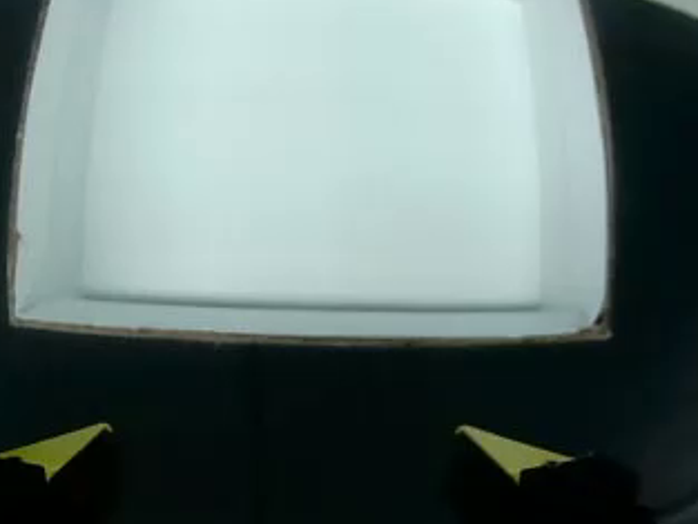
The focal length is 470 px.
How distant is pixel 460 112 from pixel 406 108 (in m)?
0.045

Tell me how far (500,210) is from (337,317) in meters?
0.163

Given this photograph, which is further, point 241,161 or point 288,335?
point 241,161

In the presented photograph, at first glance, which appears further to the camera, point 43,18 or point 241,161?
point 241,161

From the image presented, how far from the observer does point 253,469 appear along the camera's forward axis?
1.128ft

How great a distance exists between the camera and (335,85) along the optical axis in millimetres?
350

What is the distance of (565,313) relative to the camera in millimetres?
316

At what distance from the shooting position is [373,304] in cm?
35.2

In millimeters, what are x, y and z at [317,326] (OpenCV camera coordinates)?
(-18, 37, 270)

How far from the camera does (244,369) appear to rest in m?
0.343

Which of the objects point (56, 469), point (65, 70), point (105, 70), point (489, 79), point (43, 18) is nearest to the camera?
point (56, 469)

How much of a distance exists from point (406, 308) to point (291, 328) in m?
0.124

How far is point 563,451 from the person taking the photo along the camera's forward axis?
1.241 feet

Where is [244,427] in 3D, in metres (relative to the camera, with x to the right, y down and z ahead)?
(-0.079, 0.129, 0.343)

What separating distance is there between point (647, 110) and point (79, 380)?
581 millimetres

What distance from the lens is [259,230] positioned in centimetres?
34.2

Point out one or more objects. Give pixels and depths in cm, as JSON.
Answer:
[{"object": "white box", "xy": [52, 137], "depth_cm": 25.9}]

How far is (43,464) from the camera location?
7.3 centimetres
